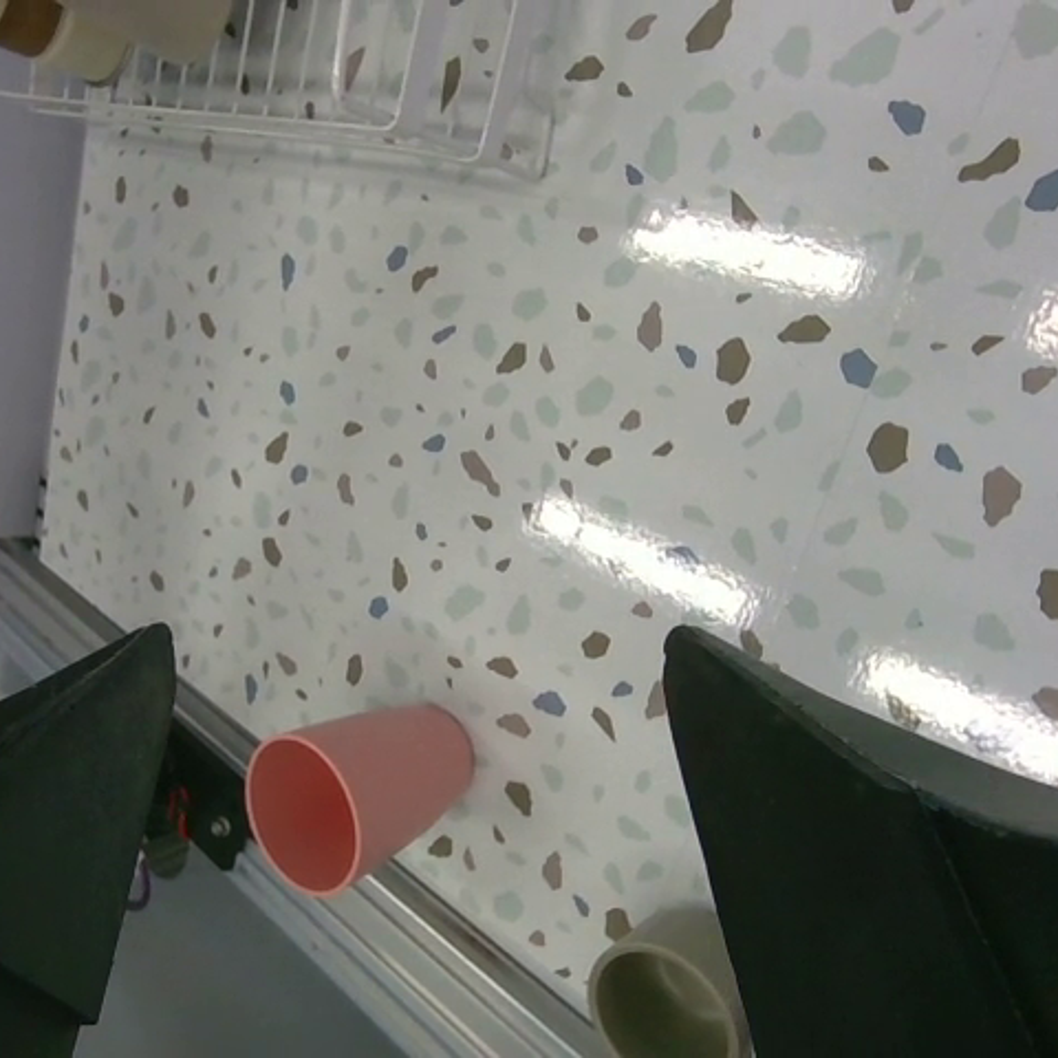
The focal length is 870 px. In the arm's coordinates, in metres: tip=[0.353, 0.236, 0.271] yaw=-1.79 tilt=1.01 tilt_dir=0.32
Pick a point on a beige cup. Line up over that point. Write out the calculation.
Beige cup: pixel (664, 997)
Spot straight below the gripper: (829, 557)
Error right in the image ≈ -0.063 m
Error up in the image ≈ -0.207 m
Image right, in the arm's axes = (cos(yaw), sin(yaw)) = (cos(-1.79), sin(-1.79)) = (-0.217, -0.976)
Image up, in the arm's axes = (-sin(yaw), cos(yaw)) = (0.976, -0.217)
Move = error right · image right + error up · image up = -0.063 · (-0.217, -0.976) + (-0.207) · (0.976, -0.217) = (-0.188, 0.106) m
Target = tip + move = (0.353, 0.236) + (-0.188, 0.106) = (0.165, 0.342) m
Length of the move = √((-0.188)² + 0.106²) = 0.216 m
Lined up already (within 0.02 m)? 0.216 ≥ 0.02, so no
